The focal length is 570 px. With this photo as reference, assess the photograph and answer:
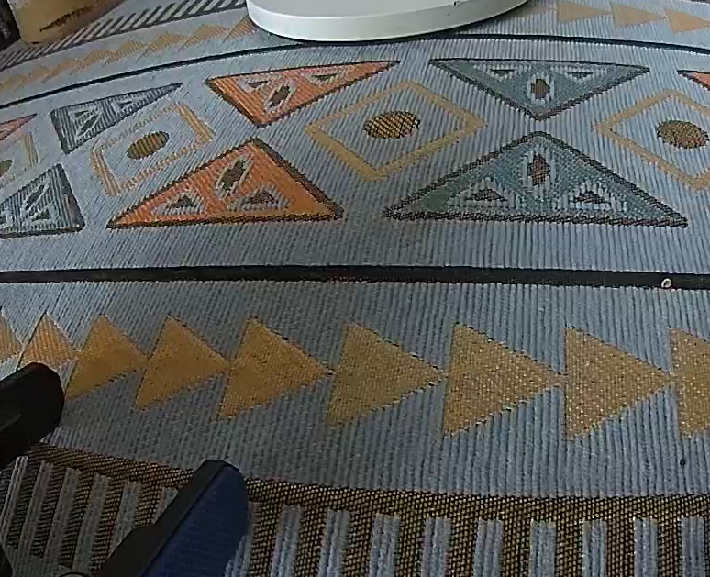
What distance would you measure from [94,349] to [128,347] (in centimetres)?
1.3

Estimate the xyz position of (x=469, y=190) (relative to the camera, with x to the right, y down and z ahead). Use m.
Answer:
(0.033, -0.029, 0.162)

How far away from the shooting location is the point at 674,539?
0.092m

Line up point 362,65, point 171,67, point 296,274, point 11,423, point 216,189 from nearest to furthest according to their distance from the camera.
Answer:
point 11,423 < point 296,274 < point 216,189 < point 362,65 < point 171,67

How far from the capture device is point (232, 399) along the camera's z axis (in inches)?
5.31

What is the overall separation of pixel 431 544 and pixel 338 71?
0.180 m

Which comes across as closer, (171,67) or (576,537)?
(576,537)

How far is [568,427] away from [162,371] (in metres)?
0.102

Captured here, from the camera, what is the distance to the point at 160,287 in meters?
0.163

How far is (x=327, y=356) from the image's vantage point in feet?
0.448

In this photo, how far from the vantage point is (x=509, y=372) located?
0.406 ft

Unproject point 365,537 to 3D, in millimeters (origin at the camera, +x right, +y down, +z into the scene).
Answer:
(0, 50, 108)

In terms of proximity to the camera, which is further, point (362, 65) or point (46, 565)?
point (362, 65)

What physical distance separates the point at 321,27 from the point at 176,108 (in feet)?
0.228

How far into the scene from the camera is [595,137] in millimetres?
167

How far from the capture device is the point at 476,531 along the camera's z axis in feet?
0.341

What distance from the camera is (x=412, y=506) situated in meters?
0.110

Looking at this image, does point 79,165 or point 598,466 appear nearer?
point 598,466

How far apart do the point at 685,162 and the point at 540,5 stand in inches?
4.85

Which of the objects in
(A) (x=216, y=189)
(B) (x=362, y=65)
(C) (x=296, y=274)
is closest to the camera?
(C) (x=296, y=274)

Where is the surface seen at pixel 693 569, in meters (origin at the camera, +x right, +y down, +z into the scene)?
(0.064, 0.056, 0.087)

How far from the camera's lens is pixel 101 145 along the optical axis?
0.223 metres

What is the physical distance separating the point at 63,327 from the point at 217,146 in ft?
0.276
